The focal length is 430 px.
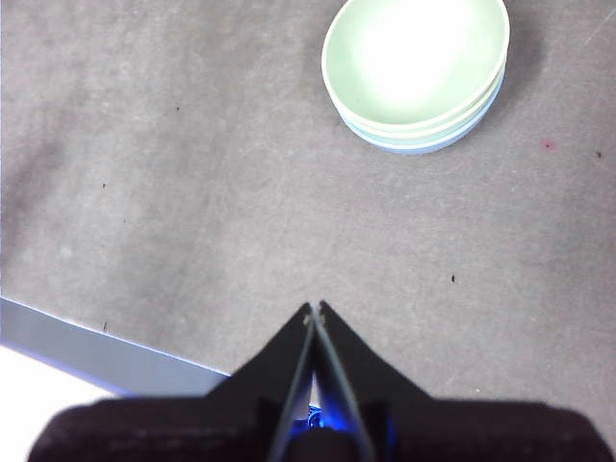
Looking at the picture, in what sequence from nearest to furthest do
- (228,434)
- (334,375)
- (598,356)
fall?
1. (228,434)
2. (334,375)
3. (598,356)

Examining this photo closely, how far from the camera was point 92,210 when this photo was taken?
49.5 cm

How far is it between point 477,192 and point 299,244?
0.537ft

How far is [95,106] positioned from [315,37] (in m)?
0.28

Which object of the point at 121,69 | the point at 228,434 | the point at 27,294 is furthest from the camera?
the point at 121,69

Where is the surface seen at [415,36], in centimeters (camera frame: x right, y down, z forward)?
(8.8, -17.1, 38.4)

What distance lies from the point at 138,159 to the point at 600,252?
0.46 m

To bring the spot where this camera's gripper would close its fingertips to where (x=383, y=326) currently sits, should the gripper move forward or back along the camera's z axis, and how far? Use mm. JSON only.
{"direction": "forward", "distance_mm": 233}

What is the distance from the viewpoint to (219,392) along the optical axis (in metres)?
0.08

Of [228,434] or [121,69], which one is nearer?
[228,434]

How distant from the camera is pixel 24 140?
0.56 metres

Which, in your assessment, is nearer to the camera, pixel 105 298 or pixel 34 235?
pixel 105 298

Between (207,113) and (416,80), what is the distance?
0.732 ft

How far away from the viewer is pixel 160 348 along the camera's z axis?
42.8 cm

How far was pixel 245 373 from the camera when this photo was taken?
0.09m

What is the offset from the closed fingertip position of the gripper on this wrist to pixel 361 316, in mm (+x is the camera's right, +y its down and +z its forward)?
(40, 49, 241)

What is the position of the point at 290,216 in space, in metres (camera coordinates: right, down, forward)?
(-0.025, -0.013, 0.417)

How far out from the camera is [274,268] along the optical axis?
41.0 cm

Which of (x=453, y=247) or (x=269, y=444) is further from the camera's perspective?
(x=453, y=247)

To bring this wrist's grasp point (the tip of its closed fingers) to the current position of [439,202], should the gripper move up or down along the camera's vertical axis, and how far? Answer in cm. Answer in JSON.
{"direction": "up", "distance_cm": 4.9}

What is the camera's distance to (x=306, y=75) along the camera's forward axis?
44.8 centimetres

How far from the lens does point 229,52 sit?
48.5cm

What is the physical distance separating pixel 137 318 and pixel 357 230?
24.3 cm

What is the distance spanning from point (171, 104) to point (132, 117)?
0.177 feet

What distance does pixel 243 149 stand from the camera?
45.0 cm

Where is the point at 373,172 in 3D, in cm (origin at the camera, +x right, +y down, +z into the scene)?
(5.4, -5.3, 40.1)

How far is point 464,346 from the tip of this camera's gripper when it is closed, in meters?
0.25
